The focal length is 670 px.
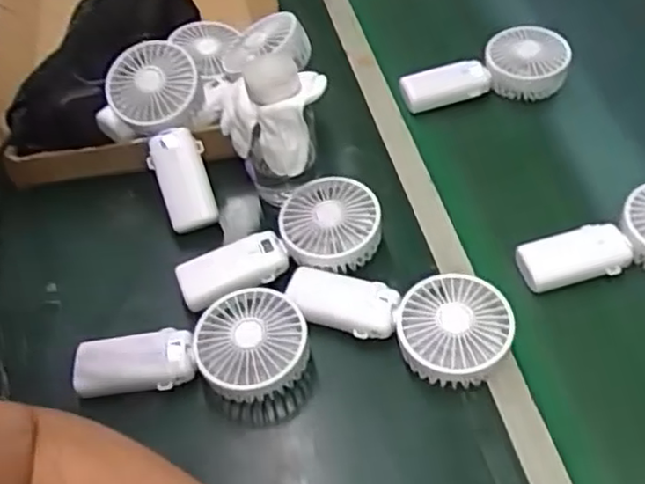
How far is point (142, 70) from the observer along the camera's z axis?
63.5 centimetres

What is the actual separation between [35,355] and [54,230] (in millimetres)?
122

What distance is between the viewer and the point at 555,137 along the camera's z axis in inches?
28.03

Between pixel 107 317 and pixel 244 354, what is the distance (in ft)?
0.448

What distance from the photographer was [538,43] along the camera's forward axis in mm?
723

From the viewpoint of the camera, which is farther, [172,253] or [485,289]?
[172,253]

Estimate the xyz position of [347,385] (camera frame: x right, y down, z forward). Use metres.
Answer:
(0.020, 0.117, 0.547)

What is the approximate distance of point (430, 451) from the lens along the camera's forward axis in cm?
51.8

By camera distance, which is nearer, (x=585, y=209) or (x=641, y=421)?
(x=641, y=421)

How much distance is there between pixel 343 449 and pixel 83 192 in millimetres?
348

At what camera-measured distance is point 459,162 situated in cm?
71.0

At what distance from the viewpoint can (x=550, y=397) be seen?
0.574m

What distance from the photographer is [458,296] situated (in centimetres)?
52.8

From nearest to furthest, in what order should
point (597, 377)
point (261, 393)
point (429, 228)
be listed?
point (261, 393) → point (597, 377) → point (429, 228)

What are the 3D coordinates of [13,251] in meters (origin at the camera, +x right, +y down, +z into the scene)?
(-0.282, 0.008, 0.617)

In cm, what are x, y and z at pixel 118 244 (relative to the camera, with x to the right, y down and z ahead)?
(-18.5, 0.2, 61.3)

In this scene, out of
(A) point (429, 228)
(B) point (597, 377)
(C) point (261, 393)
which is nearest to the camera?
(C) point (261, 393)

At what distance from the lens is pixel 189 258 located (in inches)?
23.24

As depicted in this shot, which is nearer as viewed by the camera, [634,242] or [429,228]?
[634,242]

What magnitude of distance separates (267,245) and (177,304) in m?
0.091

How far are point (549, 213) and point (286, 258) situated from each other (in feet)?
0.920

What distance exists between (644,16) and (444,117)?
0.330m

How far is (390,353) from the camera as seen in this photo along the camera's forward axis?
53.9cm
